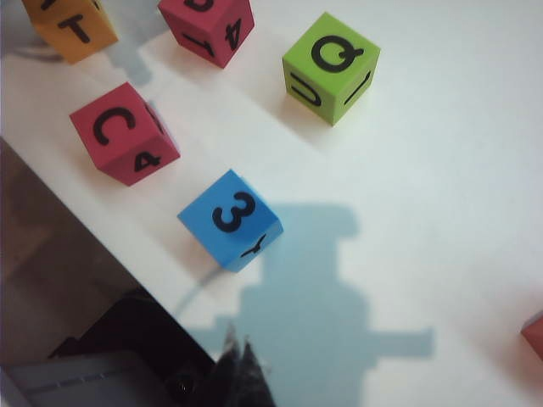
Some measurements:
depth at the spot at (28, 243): 45 in
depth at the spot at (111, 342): 36 in
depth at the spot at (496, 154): 12 in
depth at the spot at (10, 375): 19 in
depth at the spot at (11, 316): 43 in
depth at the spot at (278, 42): 14 in
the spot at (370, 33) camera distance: 13 in
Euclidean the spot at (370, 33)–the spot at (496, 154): 6 in
